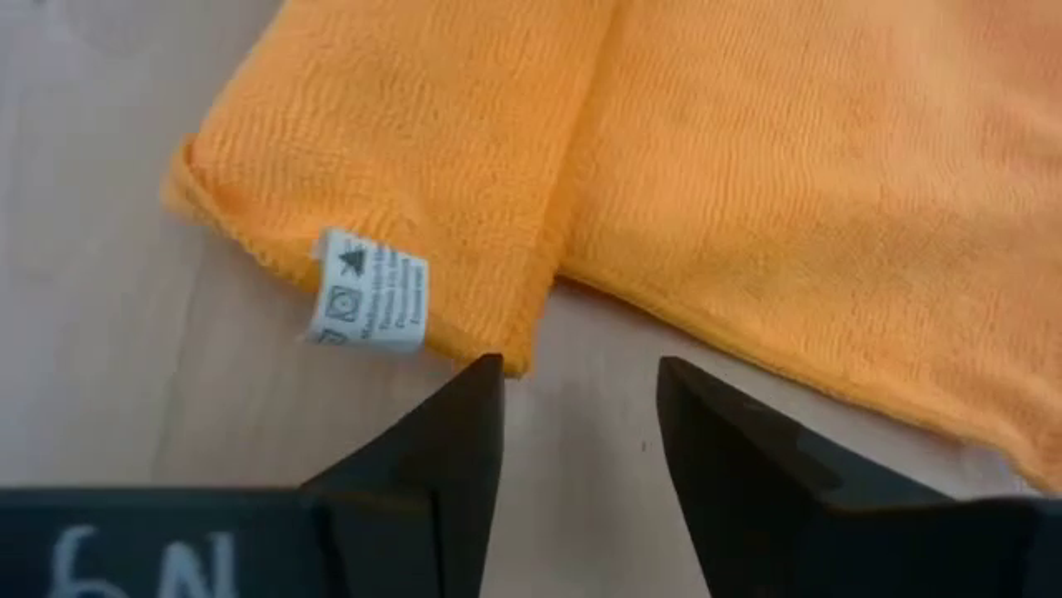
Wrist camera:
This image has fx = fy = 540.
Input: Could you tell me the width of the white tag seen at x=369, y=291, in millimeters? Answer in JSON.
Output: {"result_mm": 20}
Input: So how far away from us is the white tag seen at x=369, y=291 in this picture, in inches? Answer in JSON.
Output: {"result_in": 4.2}
